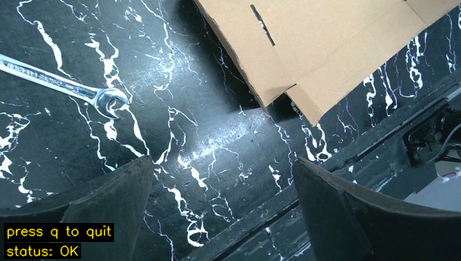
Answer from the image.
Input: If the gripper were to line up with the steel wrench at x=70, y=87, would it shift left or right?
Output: Left
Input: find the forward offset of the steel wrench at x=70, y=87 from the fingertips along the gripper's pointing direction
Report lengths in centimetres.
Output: 11 centimetres
